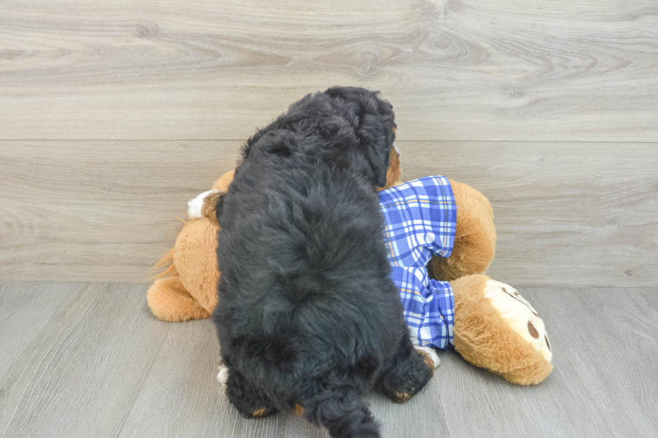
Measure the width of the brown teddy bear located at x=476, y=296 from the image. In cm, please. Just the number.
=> 19.2
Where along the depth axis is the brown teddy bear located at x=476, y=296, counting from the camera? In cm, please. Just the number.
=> 50.3
